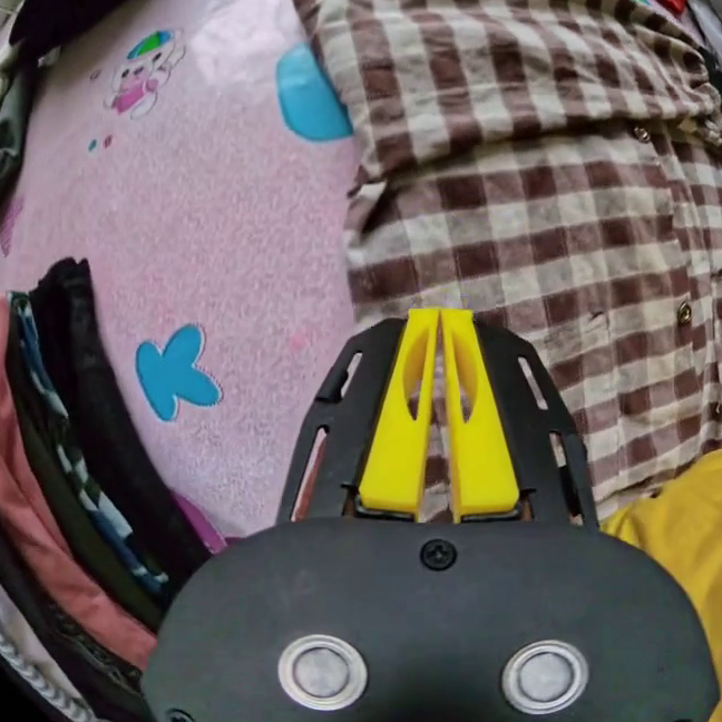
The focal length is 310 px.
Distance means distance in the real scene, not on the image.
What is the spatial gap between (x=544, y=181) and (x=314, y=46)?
0.270 meters

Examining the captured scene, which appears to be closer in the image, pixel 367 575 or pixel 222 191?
pixel 367 575

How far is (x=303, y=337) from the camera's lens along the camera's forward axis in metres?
0.279

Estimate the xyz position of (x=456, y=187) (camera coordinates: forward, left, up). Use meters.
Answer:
(0.227, -0.076, 0.144)

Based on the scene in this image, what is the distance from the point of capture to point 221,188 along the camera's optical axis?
0.853 ft

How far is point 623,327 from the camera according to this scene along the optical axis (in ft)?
0.791

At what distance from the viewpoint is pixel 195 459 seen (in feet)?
1.019

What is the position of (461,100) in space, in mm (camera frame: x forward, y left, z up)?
(202, -78, 225)

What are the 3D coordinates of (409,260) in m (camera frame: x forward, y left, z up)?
(0.234, -0.036, 0.078)

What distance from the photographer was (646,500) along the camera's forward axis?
27.4 centimetres

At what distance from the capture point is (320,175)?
25.2 cm

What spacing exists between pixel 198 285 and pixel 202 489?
0.699 feet

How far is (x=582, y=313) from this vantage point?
0.247m

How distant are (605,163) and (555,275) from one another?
0.436 feet

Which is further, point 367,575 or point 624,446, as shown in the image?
point 624,446

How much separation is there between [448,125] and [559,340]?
22.2cm

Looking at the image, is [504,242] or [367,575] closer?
[367,575]

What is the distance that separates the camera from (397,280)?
23.7 centimetres

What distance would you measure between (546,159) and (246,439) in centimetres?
39.1

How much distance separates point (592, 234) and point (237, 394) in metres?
0.374

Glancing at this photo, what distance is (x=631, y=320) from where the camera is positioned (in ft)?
0.776
